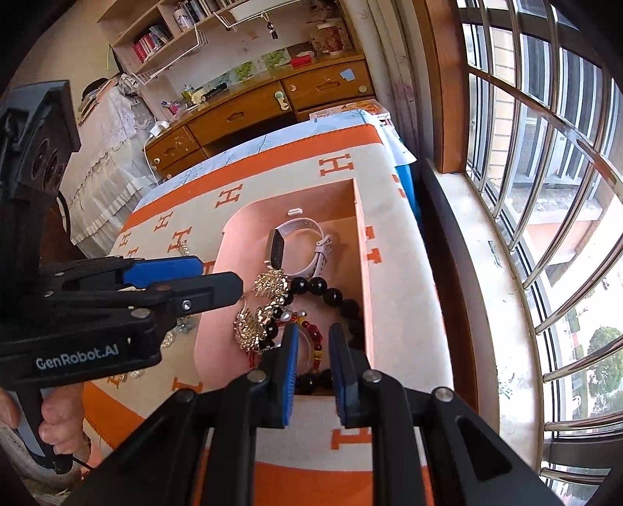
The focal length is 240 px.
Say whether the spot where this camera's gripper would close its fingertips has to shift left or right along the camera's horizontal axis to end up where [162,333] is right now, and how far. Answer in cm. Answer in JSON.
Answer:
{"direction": "left", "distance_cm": 5.5}

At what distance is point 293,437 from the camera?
0.471 feet

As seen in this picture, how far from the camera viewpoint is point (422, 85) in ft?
1.89

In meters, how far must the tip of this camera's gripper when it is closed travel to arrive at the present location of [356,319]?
0.05

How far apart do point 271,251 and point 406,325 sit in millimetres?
133

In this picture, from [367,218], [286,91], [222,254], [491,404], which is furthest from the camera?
[286,91]

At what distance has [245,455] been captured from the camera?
4.6 centimetres

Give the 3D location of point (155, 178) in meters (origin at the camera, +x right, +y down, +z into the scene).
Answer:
(-0.942, -0.541, 1.132)

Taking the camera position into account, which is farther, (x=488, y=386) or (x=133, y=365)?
(x=488, y=386)

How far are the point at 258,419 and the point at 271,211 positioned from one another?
203 mm

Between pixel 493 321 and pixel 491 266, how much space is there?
0.15 meters

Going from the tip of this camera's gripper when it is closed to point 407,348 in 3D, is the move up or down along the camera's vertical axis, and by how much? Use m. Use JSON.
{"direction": "down", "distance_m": 0.021}

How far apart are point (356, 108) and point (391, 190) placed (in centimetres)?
59.7

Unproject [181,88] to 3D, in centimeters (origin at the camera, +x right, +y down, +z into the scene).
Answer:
(-85.8, -118.2, 104.5)

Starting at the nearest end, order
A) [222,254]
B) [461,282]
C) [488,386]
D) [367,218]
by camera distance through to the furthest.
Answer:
[222,254] < [367,218] < [488,386] < [461,282]

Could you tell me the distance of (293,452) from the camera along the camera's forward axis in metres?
0.14

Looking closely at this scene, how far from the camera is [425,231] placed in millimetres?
912

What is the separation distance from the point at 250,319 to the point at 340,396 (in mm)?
142

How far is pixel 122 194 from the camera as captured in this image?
1.05 meters

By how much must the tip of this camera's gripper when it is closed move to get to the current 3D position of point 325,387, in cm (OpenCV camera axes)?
(0.8, 4.3, 1.6)

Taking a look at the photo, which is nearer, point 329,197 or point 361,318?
point 361,318

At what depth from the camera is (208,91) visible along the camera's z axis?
1.07m

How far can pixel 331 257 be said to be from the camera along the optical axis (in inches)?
8.68

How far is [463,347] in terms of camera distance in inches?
23.80

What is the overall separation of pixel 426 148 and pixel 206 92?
1.28 m

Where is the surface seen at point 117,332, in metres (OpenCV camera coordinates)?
(-0.059, 0.019, 0.052)

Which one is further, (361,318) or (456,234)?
(456,234)
